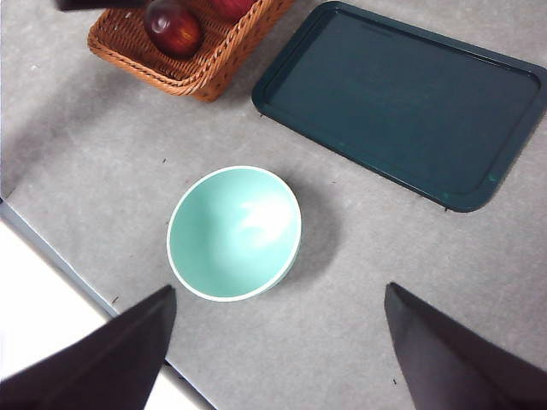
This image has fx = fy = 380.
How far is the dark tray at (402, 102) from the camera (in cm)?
40.1
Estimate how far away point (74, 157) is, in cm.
47.6
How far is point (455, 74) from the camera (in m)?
0.385
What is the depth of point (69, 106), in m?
0.512
